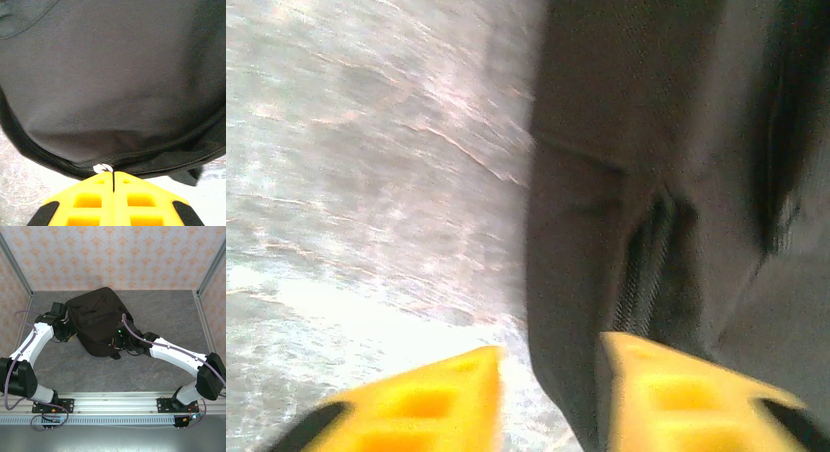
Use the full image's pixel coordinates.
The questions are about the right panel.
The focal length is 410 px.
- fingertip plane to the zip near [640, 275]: 4.6 cm
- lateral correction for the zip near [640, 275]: right
